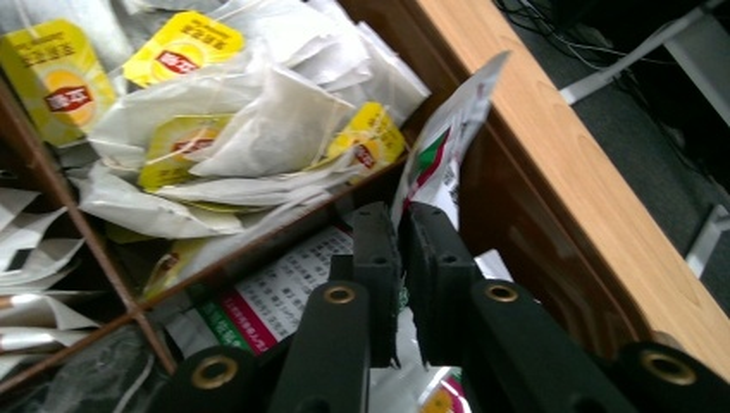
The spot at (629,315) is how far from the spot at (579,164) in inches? roughly 5.8 inches
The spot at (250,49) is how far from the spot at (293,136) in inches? roughly 1.1 inches
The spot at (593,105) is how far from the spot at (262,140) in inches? roughly 68.2 inches
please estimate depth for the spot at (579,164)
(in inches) roughly 10.0 inches
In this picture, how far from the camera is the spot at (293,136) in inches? roughly 4.7 inches
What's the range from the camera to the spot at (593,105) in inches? roughly 59.3 inches
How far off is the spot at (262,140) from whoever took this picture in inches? roughly 4.5 inches
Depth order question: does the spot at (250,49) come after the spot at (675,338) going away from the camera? no
